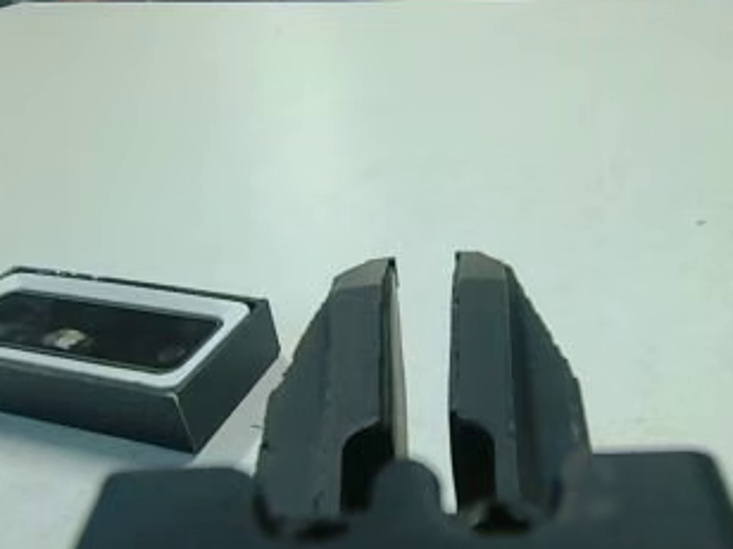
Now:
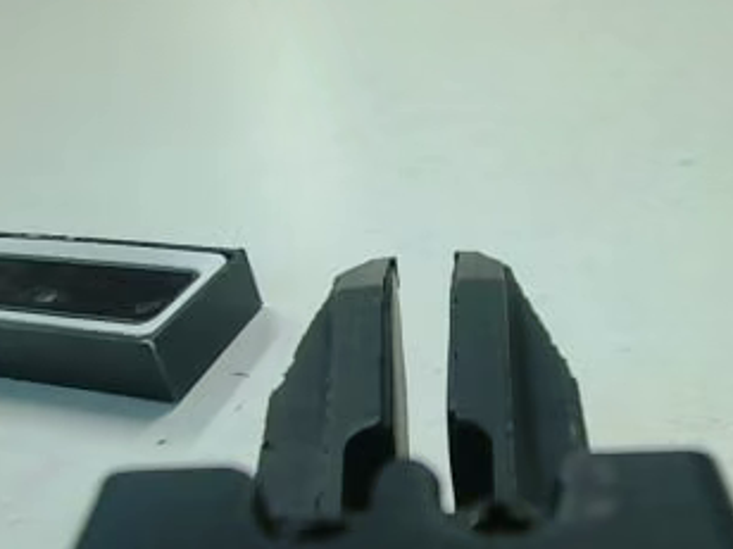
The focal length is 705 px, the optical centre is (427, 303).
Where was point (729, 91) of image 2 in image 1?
out of view
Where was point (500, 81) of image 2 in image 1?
[519, 124]
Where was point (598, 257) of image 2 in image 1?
[615, 319]
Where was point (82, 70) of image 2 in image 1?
[103, 89]
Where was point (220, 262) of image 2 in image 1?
[243, 312]
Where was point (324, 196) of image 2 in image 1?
[344, 238]
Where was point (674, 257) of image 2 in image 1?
[690, 323]
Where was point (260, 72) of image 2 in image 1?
[281, 101]
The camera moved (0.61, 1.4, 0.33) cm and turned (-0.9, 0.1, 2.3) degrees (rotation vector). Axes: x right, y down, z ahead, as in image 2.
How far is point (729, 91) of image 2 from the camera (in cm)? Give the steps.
In image 1: out of view, so can't triangulate
Depth ≈ 33.2 cm
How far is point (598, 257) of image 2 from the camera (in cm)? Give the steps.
In image 1: (615, 319)
Lens distortion: small
Corrected for the turn = (615, 319) rotated by (0.9, -0.1, -2.3) degrees = (614, 300)
Shift in y = 300 - 257 = 43 px
Pixels from centre = 300 - 303 = -3 px
Depth = (focal length × move down - pixels from centre × move ahead) / shift = (705 × 1.4 - (-3) × 0.33) / 43 = (987 - (-0.99)) / 43 = 987.99 / 43 = 23.0 cm
